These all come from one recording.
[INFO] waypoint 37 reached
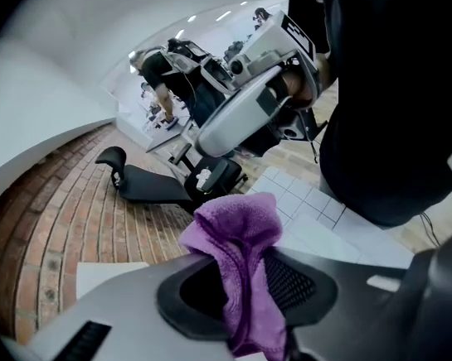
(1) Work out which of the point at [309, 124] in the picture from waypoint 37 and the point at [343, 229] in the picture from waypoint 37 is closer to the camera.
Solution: The point at [309, 124] in the picture from waypoint 37.
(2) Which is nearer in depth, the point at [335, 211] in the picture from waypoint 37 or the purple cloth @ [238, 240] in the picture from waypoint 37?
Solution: Going with the purple cloth @ [238, 240] in the picture from waypoint 37.
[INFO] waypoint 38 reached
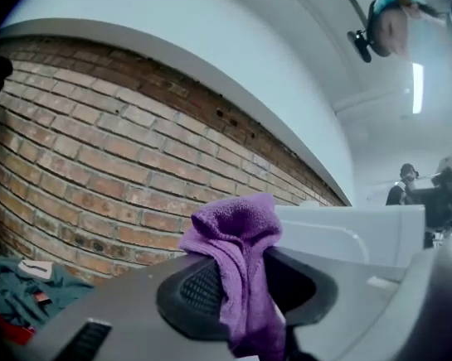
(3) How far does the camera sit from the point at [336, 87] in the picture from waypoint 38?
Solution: Depth: 125 centimetres.
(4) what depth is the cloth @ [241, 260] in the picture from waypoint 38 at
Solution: The cloth @ [241, 260] in the picture from waypoint 38 sits about 9 centimetres away.
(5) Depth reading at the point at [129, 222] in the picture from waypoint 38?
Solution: It's about 31 centimetres away.
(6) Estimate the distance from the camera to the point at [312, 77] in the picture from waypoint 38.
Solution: Somewhere near 107 centimetres.
